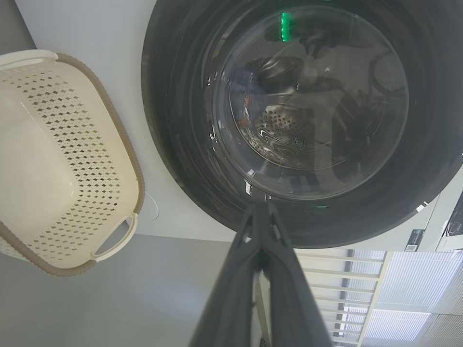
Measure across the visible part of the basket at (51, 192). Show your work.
Physical size ≈ 27.8 cm
Edge pixels: (51, 52), (51, 273)
Apparent size = 273 - 52 = 221 px
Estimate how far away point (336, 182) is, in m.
0.393
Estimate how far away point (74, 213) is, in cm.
42.7
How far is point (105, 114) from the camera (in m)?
0.382
